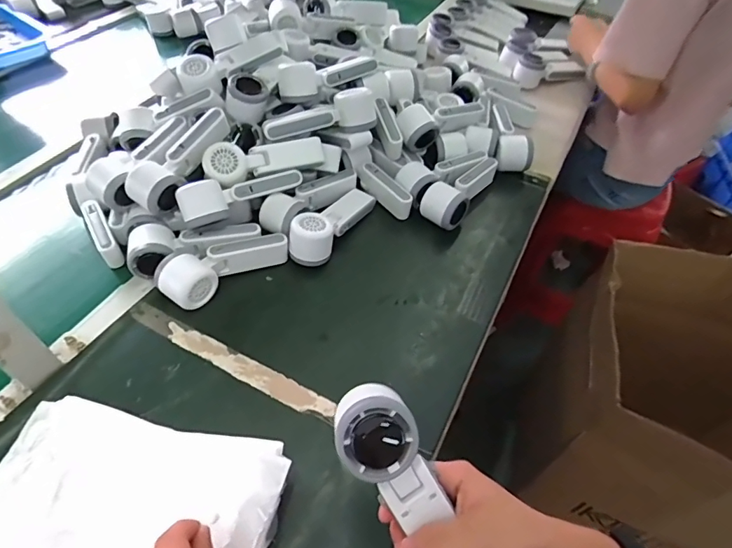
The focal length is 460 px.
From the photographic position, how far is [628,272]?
95.9cm

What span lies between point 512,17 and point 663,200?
55.7 cm

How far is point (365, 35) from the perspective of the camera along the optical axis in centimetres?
90.2

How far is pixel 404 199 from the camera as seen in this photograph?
2.256ft

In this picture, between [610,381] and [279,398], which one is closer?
[279,398]

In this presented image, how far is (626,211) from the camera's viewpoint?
1.091 meters

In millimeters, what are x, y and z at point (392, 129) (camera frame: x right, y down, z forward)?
(41, -225, 713)

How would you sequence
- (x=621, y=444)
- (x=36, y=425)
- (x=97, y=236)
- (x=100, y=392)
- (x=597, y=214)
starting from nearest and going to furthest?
(x=36, y=425), (x=100, y=392), (x=97, y=236), (x=621, y=444), (x=597, y=214)

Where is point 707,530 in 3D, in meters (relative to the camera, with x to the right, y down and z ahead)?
(0.605, 0.454, 0.822)

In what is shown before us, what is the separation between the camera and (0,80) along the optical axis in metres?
0.968

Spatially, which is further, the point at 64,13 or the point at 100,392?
the point at 64,13

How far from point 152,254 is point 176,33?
0.770 meters

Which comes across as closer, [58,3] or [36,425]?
[36,425]

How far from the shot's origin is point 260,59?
28.60 inches

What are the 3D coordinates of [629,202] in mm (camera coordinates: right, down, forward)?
(601, -163, 1052)

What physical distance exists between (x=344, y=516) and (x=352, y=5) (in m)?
0.883

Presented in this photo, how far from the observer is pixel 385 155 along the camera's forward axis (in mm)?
743

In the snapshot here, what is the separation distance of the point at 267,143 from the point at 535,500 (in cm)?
89.7

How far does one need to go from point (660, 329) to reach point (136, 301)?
3.411 ft

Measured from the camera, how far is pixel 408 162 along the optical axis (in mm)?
727

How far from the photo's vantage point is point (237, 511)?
15.56 inches

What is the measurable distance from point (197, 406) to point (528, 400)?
3.125ft

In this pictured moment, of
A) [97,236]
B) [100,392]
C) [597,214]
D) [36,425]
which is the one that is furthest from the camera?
[597,214]
